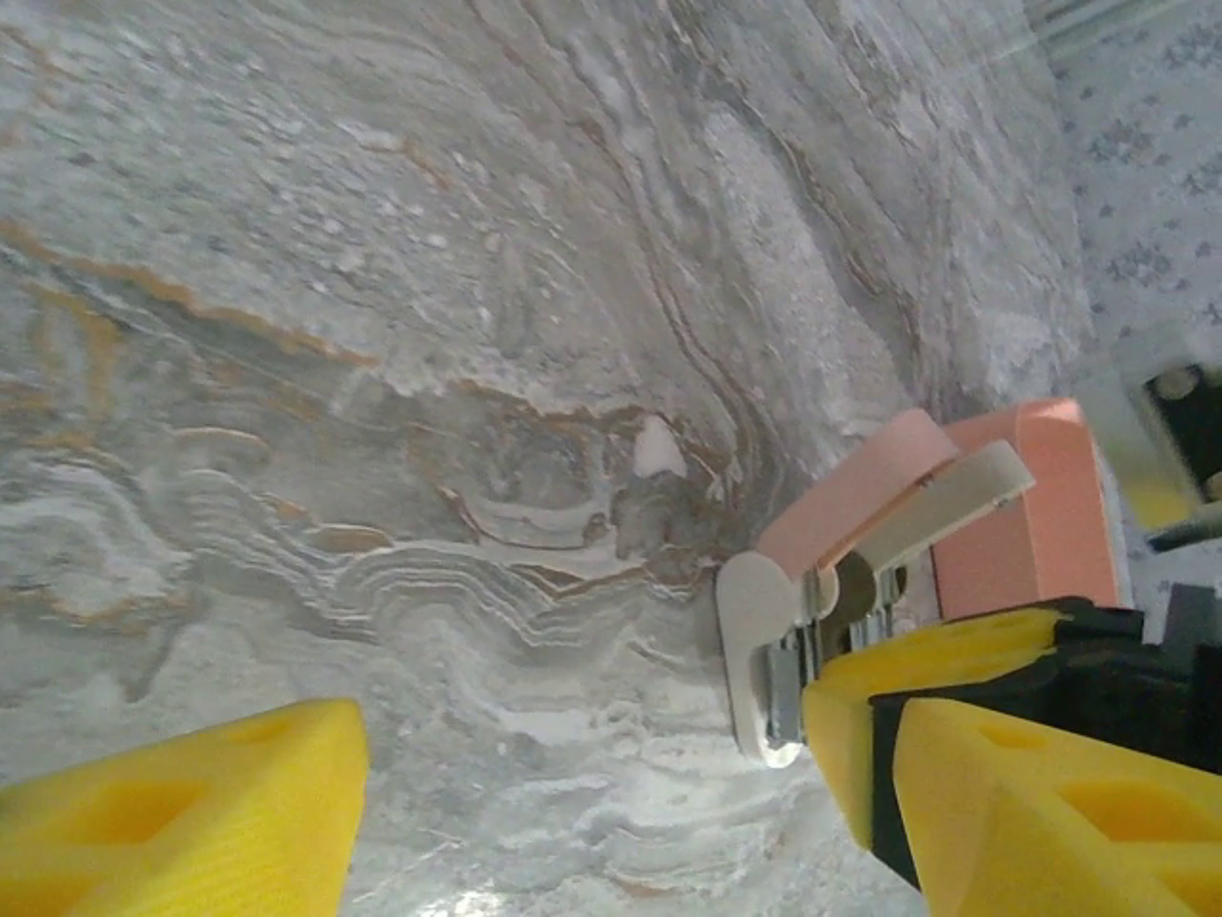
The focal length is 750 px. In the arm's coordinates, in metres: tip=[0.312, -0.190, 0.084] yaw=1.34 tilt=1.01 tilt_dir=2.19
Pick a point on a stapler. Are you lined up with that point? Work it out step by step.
Stapler: at (850, 518)
Spot straight below the gripper: (360, 707)
Gap right in the image ~ 0.104 m
Gap up in the image ~ 0.043 m
Image right, in the arm's axes = (cos(yaw), sin(yaw)) = (cos(1.34), sin(1.34)) = (0.229, 0.973)
Image up, in the arm's axes = (-sin(yaw), cos(yaw)) = (-0.973, 0.229)
Move = gap right * image right + gap up * image up = 0.104 * (0.229, 0.973) + 0.043 * (-0.973, 0.229) = (-0.018, 0.111) m
Goal = tip + move = (0.312, -0.190) + (-0.018, 0.111) = (0.294, -0.079) m
Distance to move = sqrt((-0.018)**2 + 0.111**2) = 0.112 m
Lined up (within 0.02 m)? 0.112 >= 0.02, so no
